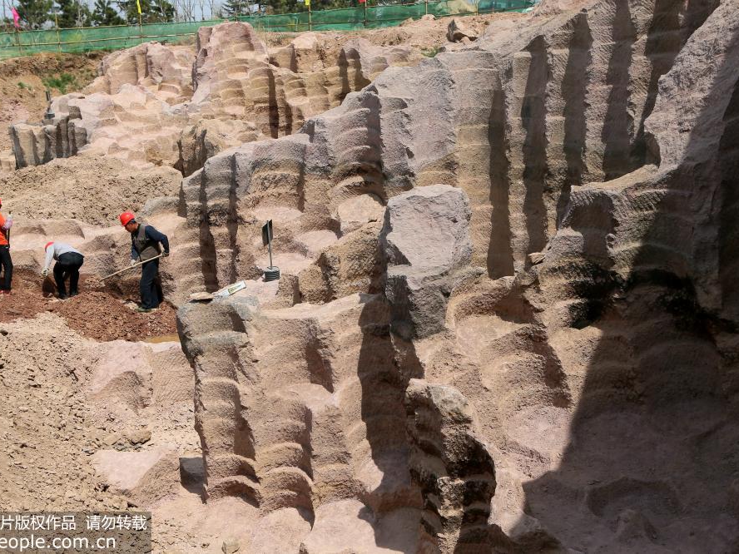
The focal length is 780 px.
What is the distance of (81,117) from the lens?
16352mm

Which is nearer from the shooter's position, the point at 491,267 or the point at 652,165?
the point at 652,165

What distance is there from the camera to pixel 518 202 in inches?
325

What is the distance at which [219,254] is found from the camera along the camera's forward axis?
10589mm

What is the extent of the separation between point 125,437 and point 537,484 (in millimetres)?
4318

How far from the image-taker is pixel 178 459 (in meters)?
6.99

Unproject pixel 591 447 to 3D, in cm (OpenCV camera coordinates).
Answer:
(149, 114, 521)

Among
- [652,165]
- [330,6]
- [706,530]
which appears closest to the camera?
[706,530]

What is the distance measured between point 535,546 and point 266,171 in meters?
6.56

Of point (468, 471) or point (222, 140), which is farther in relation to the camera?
point (222, 140)

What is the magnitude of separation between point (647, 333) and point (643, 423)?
0.62 metres

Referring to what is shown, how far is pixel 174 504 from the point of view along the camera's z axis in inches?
263

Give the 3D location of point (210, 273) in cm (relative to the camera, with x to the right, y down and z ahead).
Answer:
(-227, -5, 1105)

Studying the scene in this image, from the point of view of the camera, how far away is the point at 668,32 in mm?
7115

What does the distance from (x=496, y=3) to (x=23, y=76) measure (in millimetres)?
18058

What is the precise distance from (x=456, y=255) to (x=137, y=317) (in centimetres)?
617

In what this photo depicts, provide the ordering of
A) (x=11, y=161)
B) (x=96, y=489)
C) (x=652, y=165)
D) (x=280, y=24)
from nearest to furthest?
(x=652, y=165), (x=96, y=489), (x=11, y=161), (x=280, y=24)

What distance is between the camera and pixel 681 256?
5.17 metres

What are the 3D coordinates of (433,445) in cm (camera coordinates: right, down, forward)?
(42, 111, 510)

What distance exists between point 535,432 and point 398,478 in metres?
1.10

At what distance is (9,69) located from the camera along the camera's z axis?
2957 cm

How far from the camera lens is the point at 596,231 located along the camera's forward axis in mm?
5467

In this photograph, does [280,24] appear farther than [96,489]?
Yes
